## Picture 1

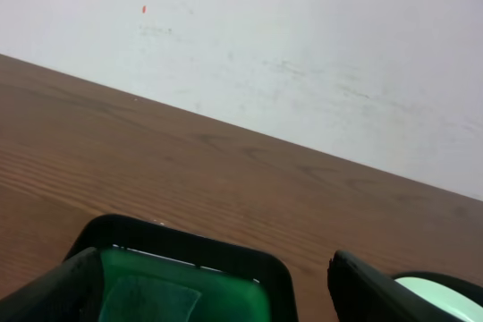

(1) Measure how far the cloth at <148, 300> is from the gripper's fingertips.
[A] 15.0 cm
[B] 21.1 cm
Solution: [A] 15.0 cm
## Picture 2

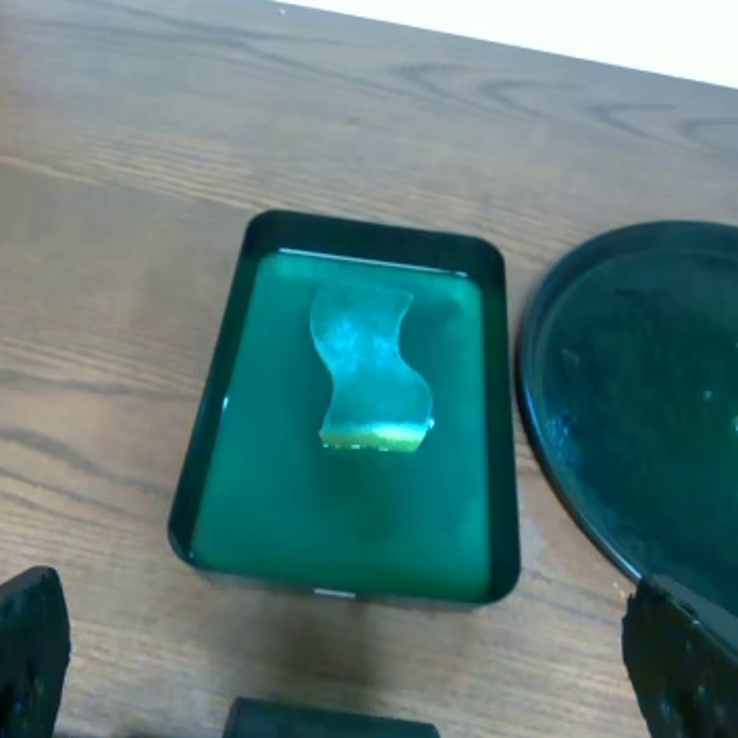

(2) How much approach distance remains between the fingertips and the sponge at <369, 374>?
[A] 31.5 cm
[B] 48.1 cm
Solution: [A] 31.5 cm
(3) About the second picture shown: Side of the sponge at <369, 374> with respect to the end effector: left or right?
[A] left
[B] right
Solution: [B] right
